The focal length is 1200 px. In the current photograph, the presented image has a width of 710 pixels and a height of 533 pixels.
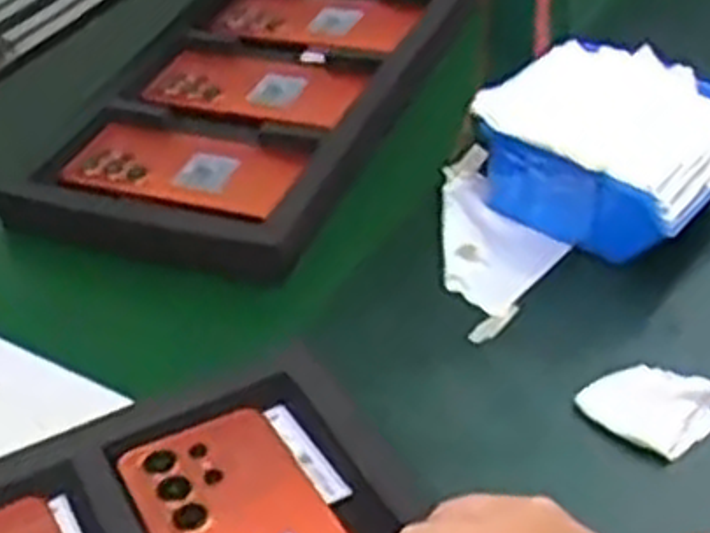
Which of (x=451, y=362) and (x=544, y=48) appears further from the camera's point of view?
(x=544, y=48)

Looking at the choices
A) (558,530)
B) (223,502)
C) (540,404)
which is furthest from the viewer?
(540,404)

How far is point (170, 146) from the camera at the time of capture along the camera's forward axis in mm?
835

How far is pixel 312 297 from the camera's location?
0.70 meters

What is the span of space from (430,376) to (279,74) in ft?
1.08

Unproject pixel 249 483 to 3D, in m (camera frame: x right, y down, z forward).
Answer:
(-0.048, 0.099, 0.547)

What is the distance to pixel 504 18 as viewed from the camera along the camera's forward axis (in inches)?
29.96

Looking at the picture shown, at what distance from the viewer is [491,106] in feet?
2.38

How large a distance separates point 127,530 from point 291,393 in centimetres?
11.2

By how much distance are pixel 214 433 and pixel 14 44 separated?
1.739 ft

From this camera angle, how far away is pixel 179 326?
710 millimetres

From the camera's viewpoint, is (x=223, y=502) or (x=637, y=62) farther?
(x=637, y=62)

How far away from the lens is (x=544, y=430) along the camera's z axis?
627mm

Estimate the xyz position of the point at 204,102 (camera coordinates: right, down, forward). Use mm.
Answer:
(-111, -121, 879)

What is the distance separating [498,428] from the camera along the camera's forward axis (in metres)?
0.63

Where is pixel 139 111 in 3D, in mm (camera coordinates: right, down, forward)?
(-158, -113, 867)

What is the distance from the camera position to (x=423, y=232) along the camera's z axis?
29.49 inches

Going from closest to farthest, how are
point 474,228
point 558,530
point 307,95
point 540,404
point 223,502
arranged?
1. point 558,530
2. point 223,502
3. point 540,404
4. point 474,228
5. point 307,95

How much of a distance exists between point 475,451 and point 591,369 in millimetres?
90

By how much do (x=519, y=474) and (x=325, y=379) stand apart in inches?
4.23

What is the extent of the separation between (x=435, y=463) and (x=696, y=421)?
13.4 cm

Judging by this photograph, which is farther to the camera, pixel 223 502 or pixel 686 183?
pixel 686 183

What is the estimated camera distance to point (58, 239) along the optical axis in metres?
0.80
